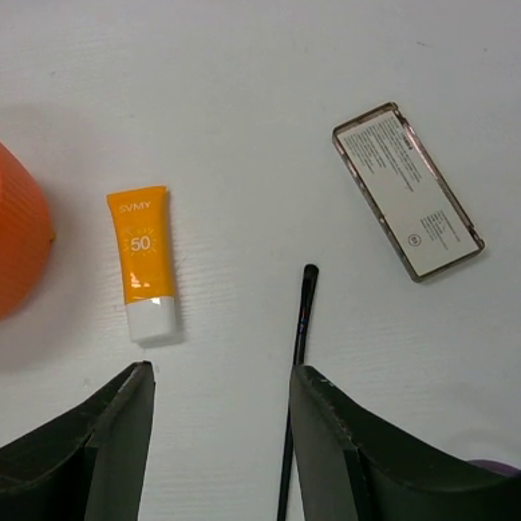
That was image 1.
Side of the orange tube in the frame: left.
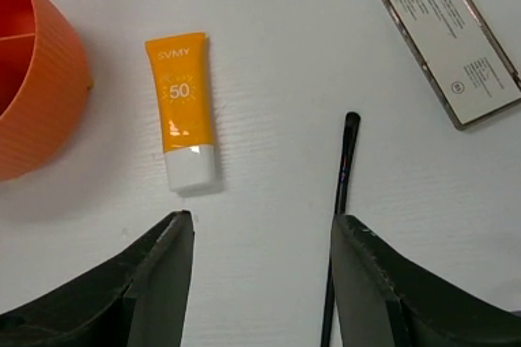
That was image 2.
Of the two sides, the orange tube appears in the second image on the left.
